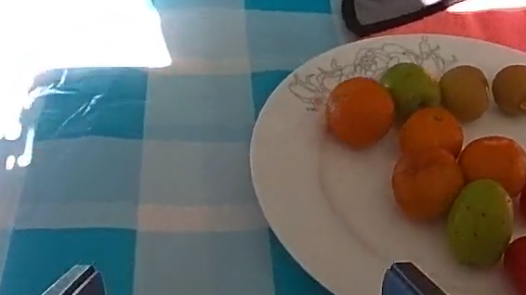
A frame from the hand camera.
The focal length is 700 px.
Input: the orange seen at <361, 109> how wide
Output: roughly 0.032 meters
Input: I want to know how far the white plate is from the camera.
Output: roughly 0.300 meters
